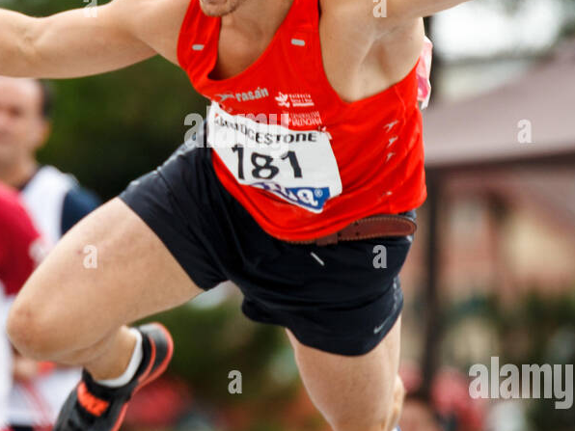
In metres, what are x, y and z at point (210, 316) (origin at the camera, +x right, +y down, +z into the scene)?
(-0.59, 0.78, 22.15)

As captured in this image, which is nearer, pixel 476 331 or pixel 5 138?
pixel 5 138

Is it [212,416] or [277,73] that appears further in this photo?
[212,416]

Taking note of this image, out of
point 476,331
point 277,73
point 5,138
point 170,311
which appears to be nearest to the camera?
point 277,73

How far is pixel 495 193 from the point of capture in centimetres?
2859

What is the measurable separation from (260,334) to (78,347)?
15313 millimetres

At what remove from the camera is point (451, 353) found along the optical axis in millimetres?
32405

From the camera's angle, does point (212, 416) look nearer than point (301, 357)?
No

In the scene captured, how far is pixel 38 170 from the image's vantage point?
35.9 ft

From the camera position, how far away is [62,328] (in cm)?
707

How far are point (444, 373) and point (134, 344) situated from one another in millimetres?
14921

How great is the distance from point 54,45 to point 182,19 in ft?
1.37

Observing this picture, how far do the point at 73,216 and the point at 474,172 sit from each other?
4.16 meters

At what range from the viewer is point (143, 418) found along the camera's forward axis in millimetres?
24460

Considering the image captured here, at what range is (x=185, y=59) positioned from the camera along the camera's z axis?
275 inches

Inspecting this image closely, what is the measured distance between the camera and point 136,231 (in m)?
7.32

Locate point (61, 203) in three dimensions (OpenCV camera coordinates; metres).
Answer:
(-0.83, -0.04, 10.60)

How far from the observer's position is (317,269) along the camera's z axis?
7353 mm

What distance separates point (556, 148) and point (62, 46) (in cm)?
555

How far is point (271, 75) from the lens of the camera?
21.9 ft

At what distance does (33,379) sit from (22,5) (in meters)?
10.2

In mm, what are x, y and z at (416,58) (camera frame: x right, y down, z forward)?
(307, -374, 6865)

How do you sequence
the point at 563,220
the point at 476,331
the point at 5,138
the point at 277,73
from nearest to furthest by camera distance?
the point at 277,73 < the point at 5,138 < the point at 476,331 < the point at 563,220
